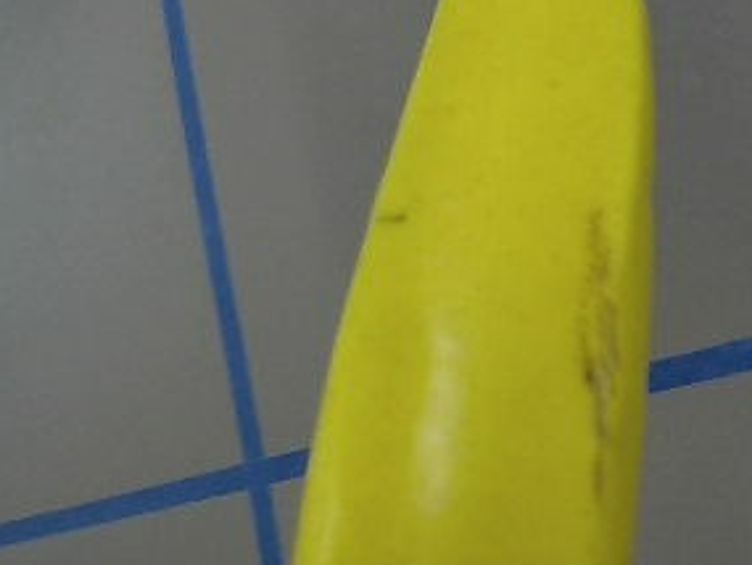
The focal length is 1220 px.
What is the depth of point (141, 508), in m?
0.499
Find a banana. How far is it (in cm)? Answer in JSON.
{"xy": [473, 487], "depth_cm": 13.5}
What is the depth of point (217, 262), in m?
0.497
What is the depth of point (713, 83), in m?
0.395
